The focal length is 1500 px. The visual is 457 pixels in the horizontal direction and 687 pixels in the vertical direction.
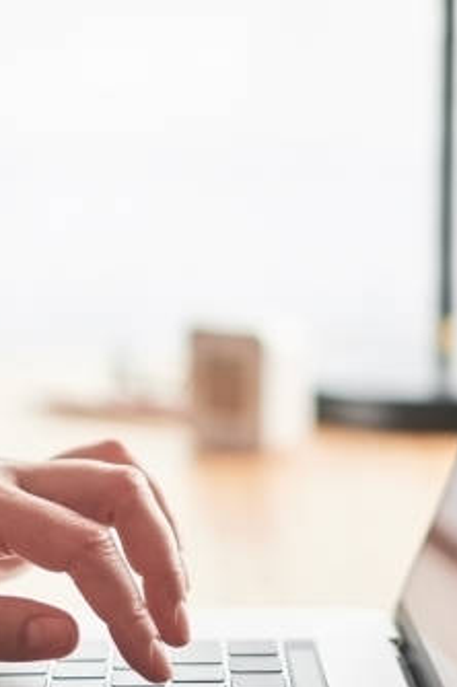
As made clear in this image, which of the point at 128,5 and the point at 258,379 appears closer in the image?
the point at 258,379

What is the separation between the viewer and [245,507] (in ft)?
3.45

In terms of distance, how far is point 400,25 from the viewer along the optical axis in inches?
75.8

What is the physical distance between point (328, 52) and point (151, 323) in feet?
1.41

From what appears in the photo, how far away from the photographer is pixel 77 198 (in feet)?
6.63

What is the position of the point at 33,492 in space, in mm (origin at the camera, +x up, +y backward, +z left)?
(-68, -677, 88)

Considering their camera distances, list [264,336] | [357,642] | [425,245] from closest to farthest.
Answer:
[357,642] → [264,336] → [425,245]

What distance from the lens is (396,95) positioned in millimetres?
1940

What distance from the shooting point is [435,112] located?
193 centimetres

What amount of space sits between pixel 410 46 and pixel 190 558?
1155 millimetres

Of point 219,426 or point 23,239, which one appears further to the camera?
point 23,239

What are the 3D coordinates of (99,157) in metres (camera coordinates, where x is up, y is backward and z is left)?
(0.25, -2.02, 0.17)

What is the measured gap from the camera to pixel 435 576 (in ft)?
2.37

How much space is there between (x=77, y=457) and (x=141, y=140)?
129 cm

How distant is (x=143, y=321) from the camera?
2.04m

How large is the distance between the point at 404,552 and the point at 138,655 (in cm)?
36

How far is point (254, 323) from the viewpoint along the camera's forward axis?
1.22 meters

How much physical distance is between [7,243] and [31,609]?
4.86 ft

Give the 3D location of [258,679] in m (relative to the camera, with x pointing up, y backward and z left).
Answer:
(-0.15, -0.65, -0.01)

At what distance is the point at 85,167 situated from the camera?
6.62 ft

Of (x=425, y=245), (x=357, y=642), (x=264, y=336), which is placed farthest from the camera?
(x=425, y=245)

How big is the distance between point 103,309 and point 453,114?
81 cm
